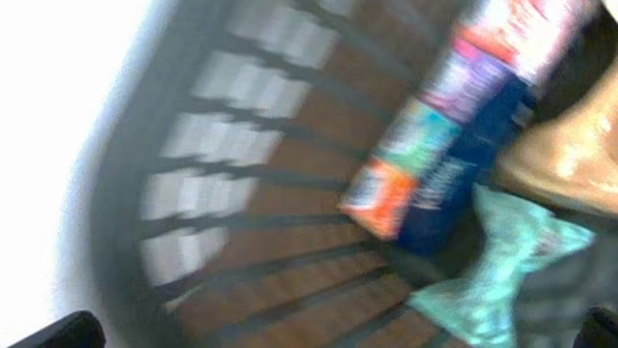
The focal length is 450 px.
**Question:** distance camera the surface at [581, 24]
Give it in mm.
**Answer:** 294 mm

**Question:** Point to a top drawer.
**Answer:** top drawer not found

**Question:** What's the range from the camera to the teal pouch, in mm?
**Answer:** 336 mm

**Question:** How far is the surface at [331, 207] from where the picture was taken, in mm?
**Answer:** 365 mm

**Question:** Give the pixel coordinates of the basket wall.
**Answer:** [189, 203]

